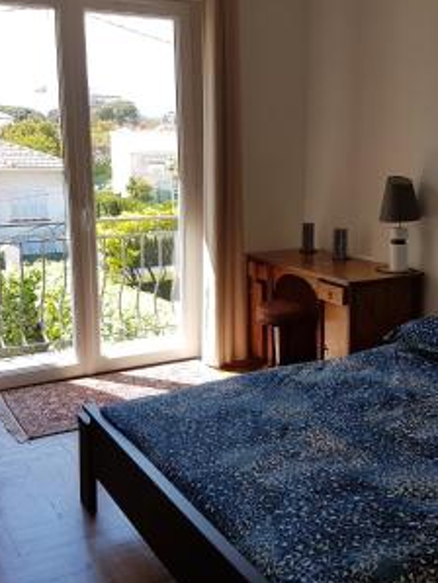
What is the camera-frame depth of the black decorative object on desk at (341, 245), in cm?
435.9
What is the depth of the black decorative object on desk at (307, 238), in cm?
457.4
